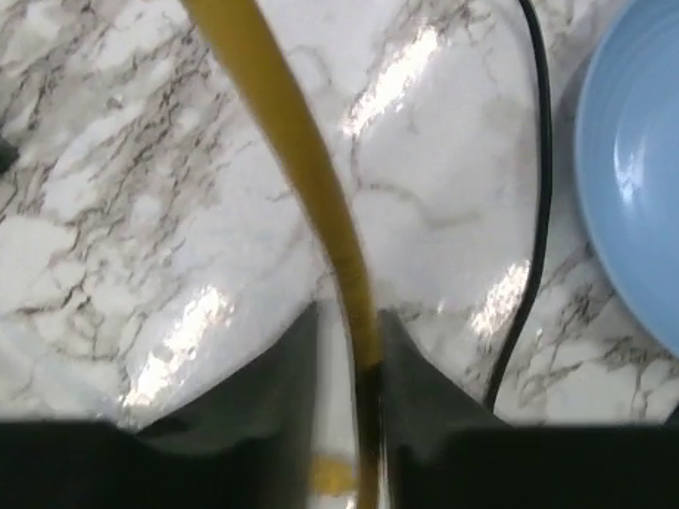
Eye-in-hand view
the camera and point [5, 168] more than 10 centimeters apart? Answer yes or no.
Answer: yes
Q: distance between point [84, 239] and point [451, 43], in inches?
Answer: 7.0 inches
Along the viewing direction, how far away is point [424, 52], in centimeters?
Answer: 25.4 centimeters
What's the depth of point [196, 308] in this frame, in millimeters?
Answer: 243 millimeters
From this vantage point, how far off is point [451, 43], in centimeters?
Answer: 25.5 centimeters
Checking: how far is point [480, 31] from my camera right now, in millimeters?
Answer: 256 millimeters
